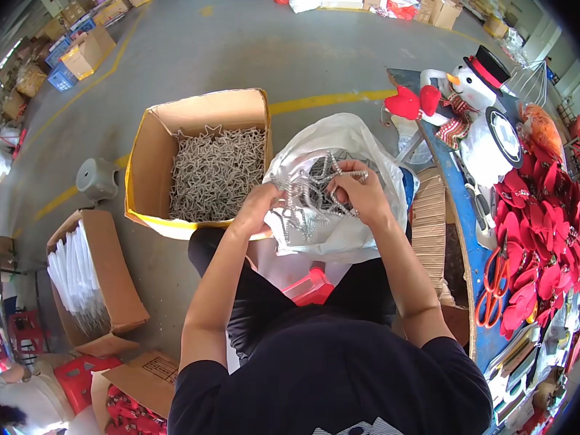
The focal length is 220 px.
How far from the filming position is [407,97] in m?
0.413

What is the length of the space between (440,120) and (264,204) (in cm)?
48.1

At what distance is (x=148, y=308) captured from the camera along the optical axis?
940 mm

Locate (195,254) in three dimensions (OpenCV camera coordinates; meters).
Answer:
(-0.273, 0.107, 0.598)

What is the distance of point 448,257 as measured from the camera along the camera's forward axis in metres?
0.866

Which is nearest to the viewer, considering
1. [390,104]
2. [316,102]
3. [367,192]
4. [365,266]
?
[367,192]

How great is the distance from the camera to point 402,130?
1.107 m

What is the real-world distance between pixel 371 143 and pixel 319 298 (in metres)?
0.431

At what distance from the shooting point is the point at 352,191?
352 millimetres

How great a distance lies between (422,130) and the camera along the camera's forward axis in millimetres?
453

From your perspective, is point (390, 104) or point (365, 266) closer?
point (390, 104)

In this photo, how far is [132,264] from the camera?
995 millimetres

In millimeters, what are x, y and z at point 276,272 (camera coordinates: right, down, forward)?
(-63, 263, 1049)

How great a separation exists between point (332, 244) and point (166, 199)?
793mm

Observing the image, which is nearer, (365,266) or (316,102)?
(365,266)

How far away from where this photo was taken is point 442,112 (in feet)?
1.538

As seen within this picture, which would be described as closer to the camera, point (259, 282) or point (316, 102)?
point (259, 282)

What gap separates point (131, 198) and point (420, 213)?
1.070 metres

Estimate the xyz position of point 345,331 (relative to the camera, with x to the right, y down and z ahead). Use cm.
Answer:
(7.7, 15.4, 26.9)

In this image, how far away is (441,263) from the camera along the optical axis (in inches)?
24.36

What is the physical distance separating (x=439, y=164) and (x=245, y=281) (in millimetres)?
559

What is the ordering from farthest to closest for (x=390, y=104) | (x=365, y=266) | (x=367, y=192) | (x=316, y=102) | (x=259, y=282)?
(x=316, y=102)
(x=365, y=266)
(x=259, y=282)
(x=390, y=104)
(x=367, y=192)

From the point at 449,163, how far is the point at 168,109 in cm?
100.3
